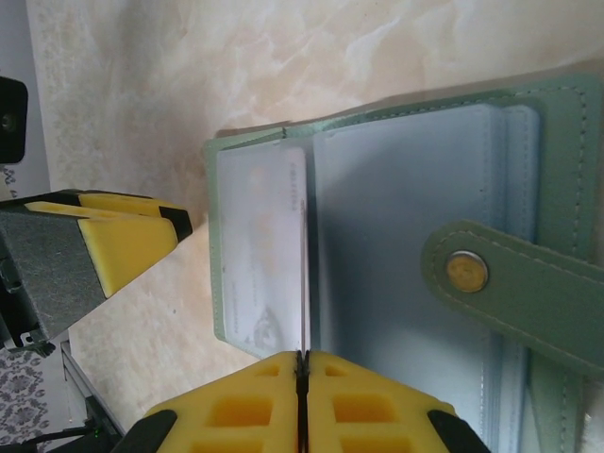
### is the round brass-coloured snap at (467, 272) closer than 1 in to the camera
nope

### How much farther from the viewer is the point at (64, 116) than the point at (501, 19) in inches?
Approximately 14.0 in.

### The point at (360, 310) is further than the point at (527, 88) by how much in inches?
Estimated 1.4 in.

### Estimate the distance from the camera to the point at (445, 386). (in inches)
It's 4.0 in away.

